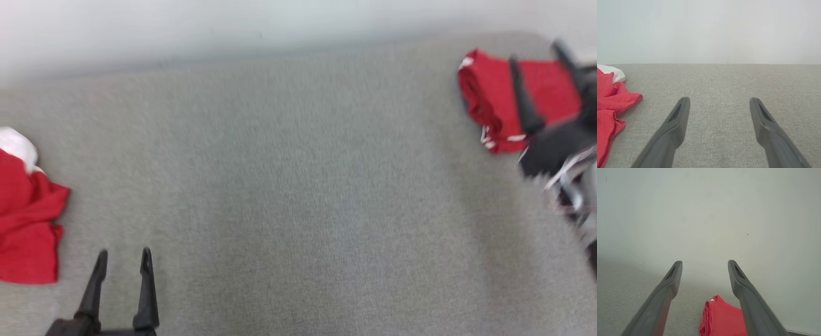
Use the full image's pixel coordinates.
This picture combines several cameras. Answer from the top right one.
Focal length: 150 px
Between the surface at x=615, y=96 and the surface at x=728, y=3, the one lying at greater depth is the surface at x=728, y=3.
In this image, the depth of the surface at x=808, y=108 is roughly 23.2 cm.
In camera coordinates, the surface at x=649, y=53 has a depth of 54.3 cm.
